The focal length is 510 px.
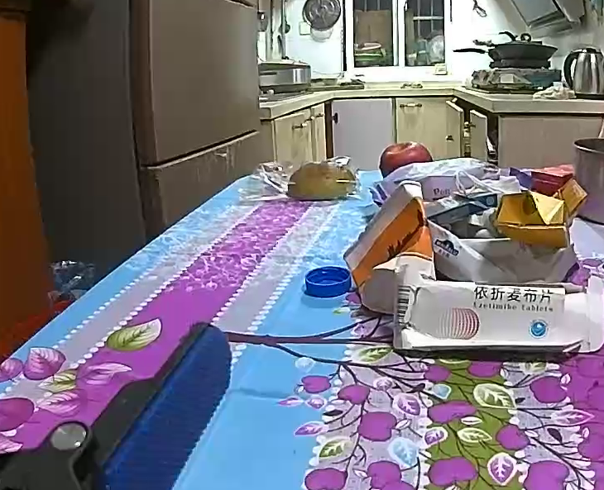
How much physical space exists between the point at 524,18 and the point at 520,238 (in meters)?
2.823

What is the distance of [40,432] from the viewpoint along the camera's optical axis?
26.3cm

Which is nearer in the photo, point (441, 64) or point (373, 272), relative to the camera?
point (373, 272)

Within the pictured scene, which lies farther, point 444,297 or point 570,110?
point 570,110

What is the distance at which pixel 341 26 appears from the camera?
3436mm

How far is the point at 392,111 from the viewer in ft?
10.155

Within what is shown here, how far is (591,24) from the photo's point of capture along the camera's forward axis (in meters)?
1.877

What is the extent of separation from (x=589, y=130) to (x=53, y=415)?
5.978 feet

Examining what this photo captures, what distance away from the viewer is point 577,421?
0.221 metres

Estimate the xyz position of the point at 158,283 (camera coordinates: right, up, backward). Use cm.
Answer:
(-14.0, -3.8, -47.8)

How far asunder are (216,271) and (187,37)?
0.668 meters

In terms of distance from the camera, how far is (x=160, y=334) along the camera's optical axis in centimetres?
38.1

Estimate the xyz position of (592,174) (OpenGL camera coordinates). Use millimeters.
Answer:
(332, 78, -512)

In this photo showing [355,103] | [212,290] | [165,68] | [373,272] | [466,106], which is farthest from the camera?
[355,103]

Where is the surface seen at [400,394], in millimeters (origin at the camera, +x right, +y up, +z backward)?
(52, -86, -278)

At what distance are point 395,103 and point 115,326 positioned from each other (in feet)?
9.649

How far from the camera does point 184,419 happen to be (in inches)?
3.90

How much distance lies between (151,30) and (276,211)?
0.457 metres

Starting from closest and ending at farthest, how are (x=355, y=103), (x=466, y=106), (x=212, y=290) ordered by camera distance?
(x=212, y=290) → (x=466, y=106) → (x=355, y=103)

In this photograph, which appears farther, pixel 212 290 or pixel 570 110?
pixel 570 110

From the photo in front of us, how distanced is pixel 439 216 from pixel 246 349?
17.8 centimetres

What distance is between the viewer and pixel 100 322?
404 mm

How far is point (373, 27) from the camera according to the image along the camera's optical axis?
3483 mm
